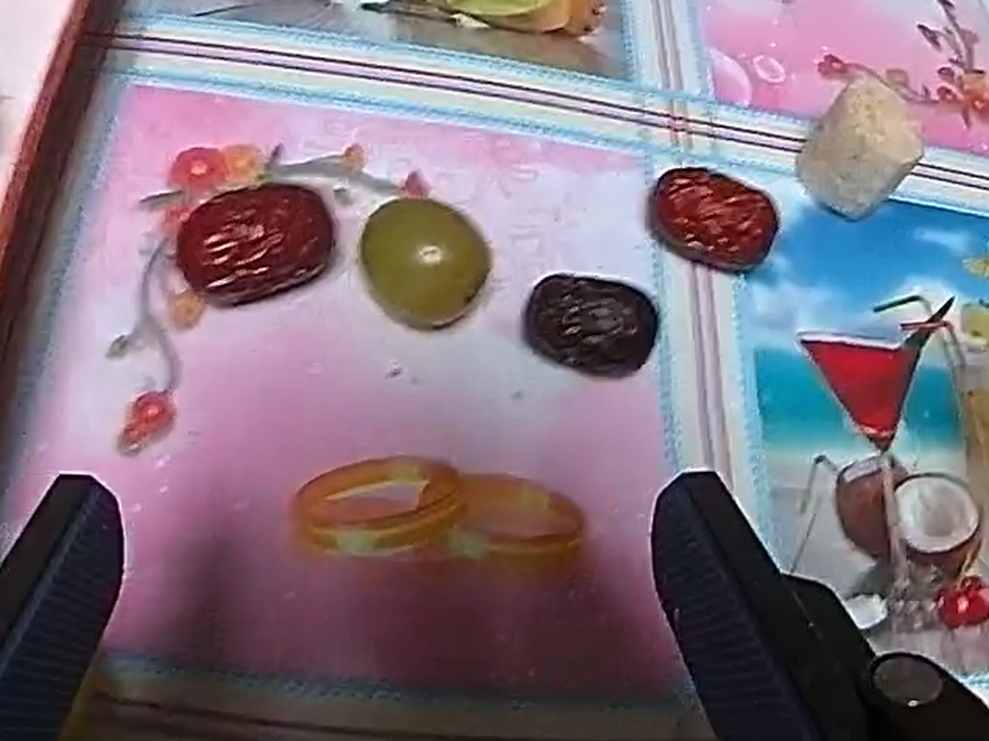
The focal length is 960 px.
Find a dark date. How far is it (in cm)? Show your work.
Position in the image: (584, 324)
Edges: (523, 312), (656, 338)
Apparent size = sqrt((656 - 523)^2 + (338 - 312)^2) = 136 px
Physical size ≈ 2.8 cm
Distance from the camera = focal length * physical size / apparent size = 960 * 2.8 / 136 = 19.8 cm
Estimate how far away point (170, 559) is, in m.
0.161
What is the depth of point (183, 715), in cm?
14.6
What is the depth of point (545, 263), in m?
0.206
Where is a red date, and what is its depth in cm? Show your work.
Position in the image: (263, 240)
Edges: (176, 259), (333, 227)
Apparent size = sqrt((333 - 176)^2 + (259 - 227)^2) = 160 px
Physical size ≈ 3.1 cm
Distance from the camera = focal length * physical size / apparent size = 960 * 3.1 / 160 = 18.6 cm
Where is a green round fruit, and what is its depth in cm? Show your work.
Position in the image: (429, 262)
Edges: (374, 212), (469, 308)
Apparent size = sqrt((469 - 374)^2 + (308 - 212)^2) = 135 px
Physical size ≈ 2.6 cm
Distance from the camera = focal length * physical size / apparent size = 960 * 2.6 / 135 = 18.5 cm
